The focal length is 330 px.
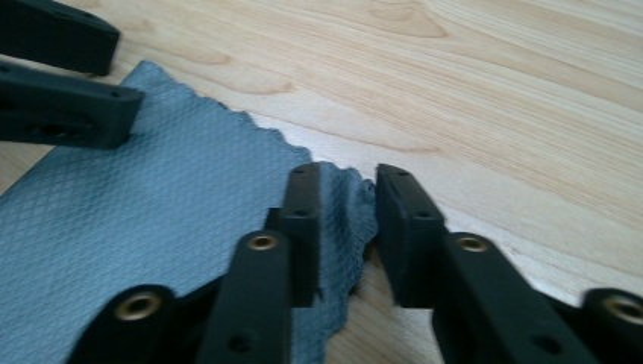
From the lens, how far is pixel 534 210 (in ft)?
0.369

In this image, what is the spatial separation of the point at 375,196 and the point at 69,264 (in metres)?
0.087

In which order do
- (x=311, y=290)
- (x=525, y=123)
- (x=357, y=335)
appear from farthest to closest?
(x=525, y=123) → (x=357, y=335) → (x=311, y=290)

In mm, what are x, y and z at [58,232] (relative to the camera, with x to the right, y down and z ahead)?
(-75, 15, 94)

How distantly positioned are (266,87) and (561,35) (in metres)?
0.137

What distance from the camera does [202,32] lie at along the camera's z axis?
0.157m

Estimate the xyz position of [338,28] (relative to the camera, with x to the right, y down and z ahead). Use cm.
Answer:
(0.9, -7.3, 15.6)

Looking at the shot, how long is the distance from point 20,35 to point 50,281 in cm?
9.3

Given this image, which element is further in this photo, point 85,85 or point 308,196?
point 85,85

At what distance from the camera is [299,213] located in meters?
0.073

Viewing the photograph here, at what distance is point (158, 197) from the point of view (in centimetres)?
9.9

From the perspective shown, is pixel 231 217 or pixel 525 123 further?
pixel 525 123

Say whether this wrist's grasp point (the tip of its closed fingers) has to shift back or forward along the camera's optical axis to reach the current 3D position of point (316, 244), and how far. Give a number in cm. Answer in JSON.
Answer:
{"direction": "back", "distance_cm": 4.0}

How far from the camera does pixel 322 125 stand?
130 millimetres

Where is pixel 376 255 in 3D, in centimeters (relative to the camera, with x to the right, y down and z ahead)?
(1.5, 2.0, 9.1)

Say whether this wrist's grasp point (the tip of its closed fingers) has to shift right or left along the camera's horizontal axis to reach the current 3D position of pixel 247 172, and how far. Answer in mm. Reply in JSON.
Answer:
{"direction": "left", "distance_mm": 32}

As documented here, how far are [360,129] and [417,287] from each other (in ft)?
0.233

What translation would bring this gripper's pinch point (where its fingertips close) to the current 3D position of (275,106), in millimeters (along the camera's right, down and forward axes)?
(-28, -37, 23)

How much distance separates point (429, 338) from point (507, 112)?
9.2 centimetres

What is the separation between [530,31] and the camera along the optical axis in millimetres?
152

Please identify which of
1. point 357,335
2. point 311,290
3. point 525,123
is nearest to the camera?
point 311,290

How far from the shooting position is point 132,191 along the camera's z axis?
0.329 ft

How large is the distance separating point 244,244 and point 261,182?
3.6 centimetres

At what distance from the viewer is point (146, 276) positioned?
3.50 inches

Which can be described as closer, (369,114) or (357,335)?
(357,335)

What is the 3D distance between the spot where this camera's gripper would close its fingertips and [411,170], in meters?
0.028

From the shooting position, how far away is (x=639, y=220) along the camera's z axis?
11.0cm
